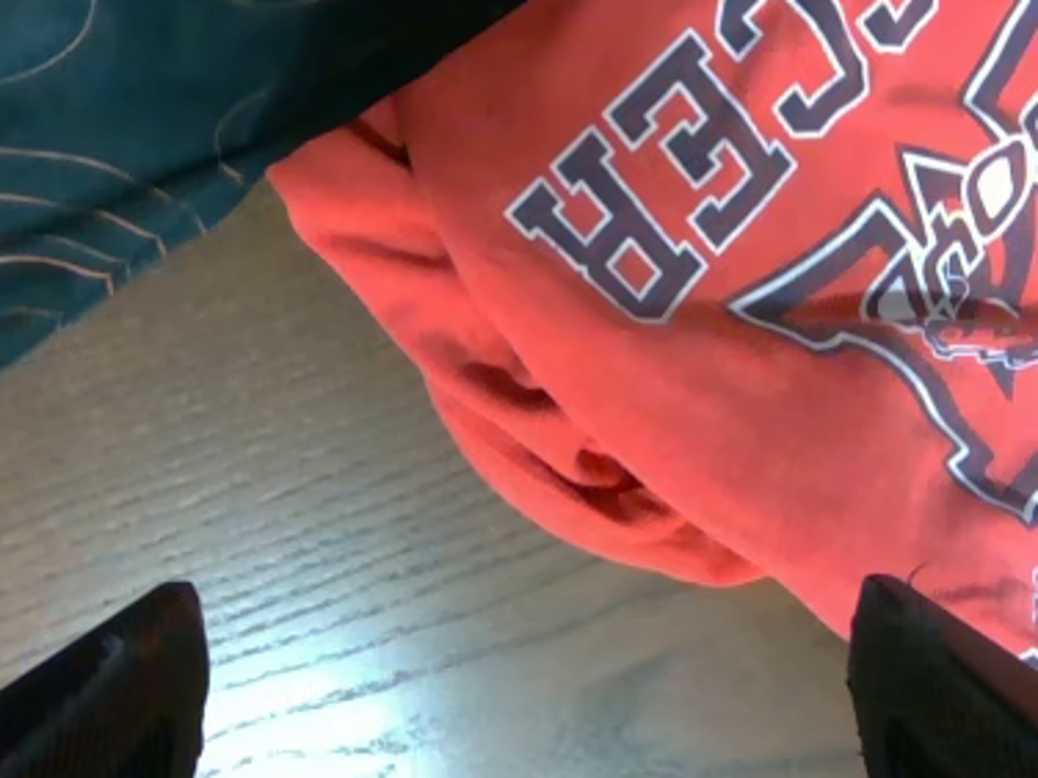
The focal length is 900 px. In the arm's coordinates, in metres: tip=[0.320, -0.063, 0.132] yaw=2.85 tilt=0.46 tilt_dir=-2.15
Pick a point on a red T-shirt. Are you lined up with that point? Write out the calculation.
Red T-shirt: at (870, 246)
Going straight down, the gripper lands at: (449, 460)
Offset right in the image ≈ 0.117 m
Offset up in the image ≈ 0.059 m
Image right, in the arm's axes = (cos(yaw), sin(yaw)) = (cos(2.85), sin(2.85)) = (-0.958, 0.287)
Image up, in the arm's axes = (-sin(yaw), cos(yaw)) = (-0.287, -0.958)
Move = offset right × image right + offset up × image up = 0.117 × (-0.958, 0.287) + 0.059 × (-0.287, -0.958) = (-0.129, -0.023) m
New position = tip + move = (0.320, -0.063) + (-0.129, -0.023) = (0.191, -0.086) m
Distance to move = √((-0.129)² + (-0.023)²) = 0.131 m
Lined up (within 0.02 m)? 0.131 ≥ 0.02, so no
